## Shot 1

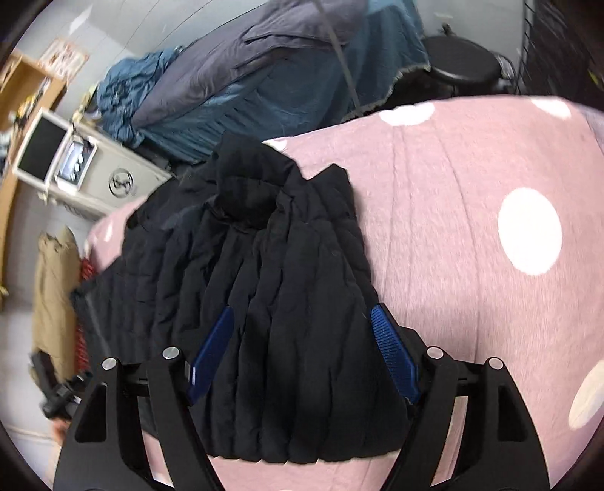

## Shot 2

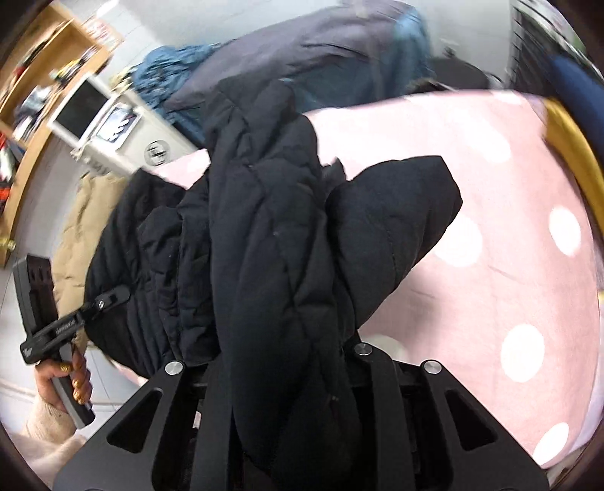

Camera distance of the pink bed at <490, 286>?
18.8 cm.
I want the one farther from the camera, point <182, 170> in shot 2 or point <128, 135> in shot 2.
Point <128, 135> in shot 2.
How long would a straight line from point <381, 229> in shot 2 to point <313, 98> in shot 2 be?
91.4 cm.
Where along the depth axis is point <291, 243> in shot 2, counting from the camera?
7.1 cm.
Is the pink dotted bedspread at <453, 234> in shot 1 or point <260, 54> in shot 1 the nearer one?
The pink dotted bedspread at <453, 234> in shot 1.
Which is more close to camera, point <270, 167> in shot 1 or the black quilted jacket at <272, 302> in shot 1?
The black quilted jacket at <272, 302> in shot 1.
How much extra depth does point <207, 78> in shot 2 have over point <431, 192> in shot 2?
85.8 cm.
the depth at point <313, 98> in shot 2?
80.7 cm.
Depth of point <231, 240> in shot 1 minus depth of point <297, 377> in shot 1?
7.2 cm.
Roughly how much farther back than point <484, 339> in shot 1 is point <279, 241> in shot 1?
7.1 cm.
